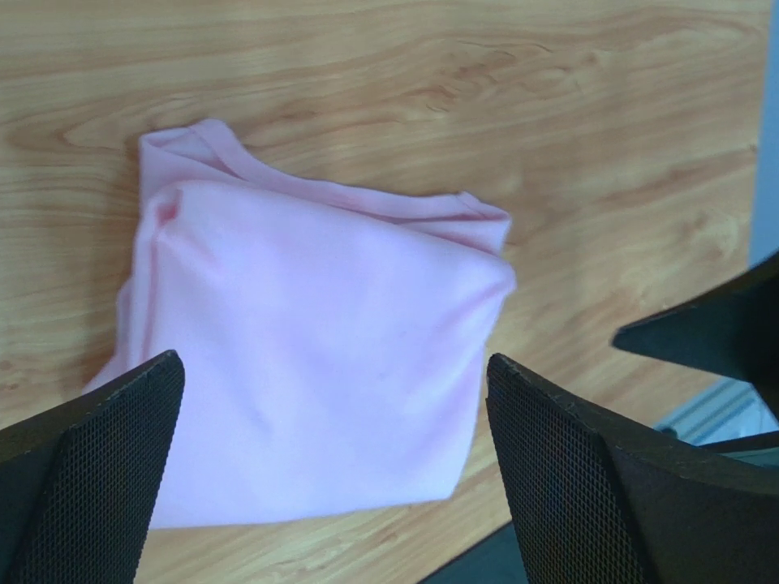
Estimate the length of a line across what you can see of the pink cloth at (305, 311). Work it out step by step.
True size: about 19.7 cm
Edges: (260, 522), (334, 183)
Apparent size = sqrt((334 - 260)^2 + (522 - 183)^2) = 347 px
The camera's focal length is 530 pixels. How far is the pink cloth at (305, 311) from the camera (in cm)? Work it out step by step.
Depth = focal length * true size / apparent size = 530 * 19.7 / 347 = 30.1 cm
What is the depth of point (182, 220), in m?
0.24
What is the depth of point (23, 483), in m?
0.07
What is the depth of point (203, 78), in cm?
26.1
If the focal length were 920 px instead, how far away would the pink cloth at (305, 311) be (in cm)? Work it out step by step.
Depth = focal length * true size / apparent size = 920 * 19.7 / 347 = 52.2 cm
